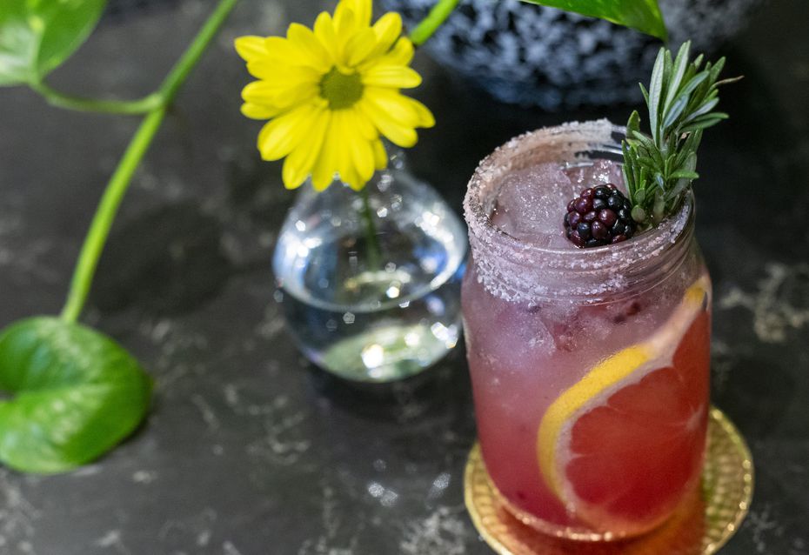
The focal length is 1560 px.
I'm about to grab the blackberry at (598,217). How wide is it? Give it in m. Answer: 0.022 m
Planning a pinch grasp: is the ice cube at (534,204) narrower than the 0.04 m finger gap? Answer: Yes
What's the minimum gripper opening that fits around the glass bud vase at (372,276)? Give it in m. Answer: 0.074 m
Distance of the rosemary sprig at (671,133) from the lens? Give it in m. Answer: 0.486 m
